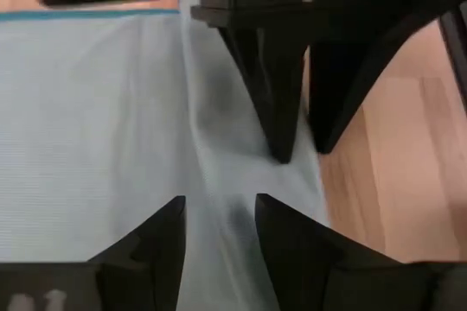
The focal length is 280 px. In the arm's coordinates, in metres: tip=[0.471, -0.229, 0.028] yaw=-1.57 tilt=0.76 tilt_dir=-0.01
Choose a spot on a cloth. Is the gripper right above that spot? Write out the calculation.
Cloth: at (86, 120)
Where the gripper would land: (215, 220)
Gap right in the image ≈ -0.069 m
Gap up in the image ≈ 0.055 m
Image right, in the arm's axes = (cos(yaw), sin(yaw)) = (cos(-1.57), sin(-1.57)) = (0.001, -1.000)
Image up, in the arm's axes = (-sin(yaw), cos(yaw)) = (1.000, 0.001)
Move = gap right × image right + gap up × image up = -0.069 × (0.001, -1.000) + 0.055 × (1.000, 0.001) = (0.055, 0.069) m
New position = tip + move = (0.471, -0.229) + (0.055, 0.069) = (0.526, -0.160) m
Length of the move = √(0.055² + 0.069²) = 0.088 m
Lined up (within 0.02 m)? 0.088 ≥ 0.02, so no
